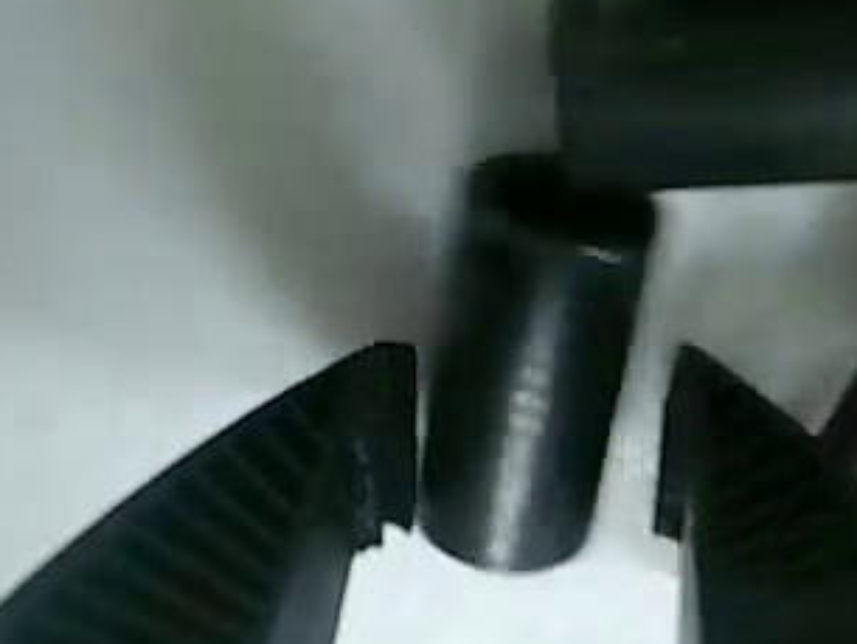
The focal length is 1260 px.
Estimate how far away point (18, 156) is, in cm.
12.2
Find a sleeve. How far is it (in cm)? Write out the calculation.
Location: (535, 338)
Edges: (433, 346), (623, 384)
Size in pixels = sqrt((623 - 433)^2 + (384 - 346)^2) = 194 px
Actual size ≈ 1.9 cm
Distance = focal length * actual size / size in pixels = 1260 * 1.9 / 194 = 12.3 cm
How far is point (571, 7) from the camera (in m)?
0.10
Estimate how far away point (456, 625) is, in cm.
14.7
